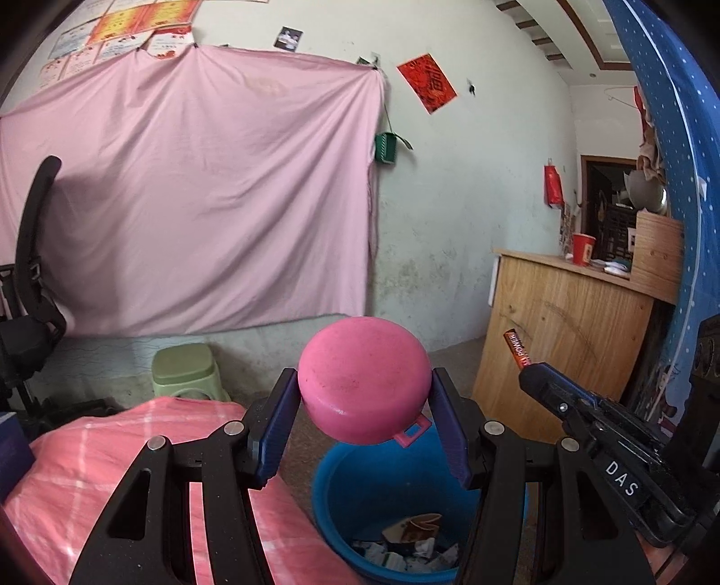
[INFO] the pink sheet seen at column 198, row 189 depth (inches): 30.0
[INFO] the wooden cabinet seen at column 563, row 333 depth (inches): 18.4
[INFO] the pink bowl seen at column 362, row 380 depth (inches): 3.6
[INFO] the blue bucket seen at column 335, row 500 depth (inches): 11.4
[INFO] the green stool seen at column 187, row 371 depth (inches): 28.0
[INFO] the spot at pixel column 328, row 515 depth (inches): 9.2
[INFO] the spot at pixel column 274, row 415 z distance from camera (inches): 3.1
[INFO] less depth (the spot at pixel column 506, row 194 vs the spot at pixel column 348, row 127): spot at pixel column 348, row 127
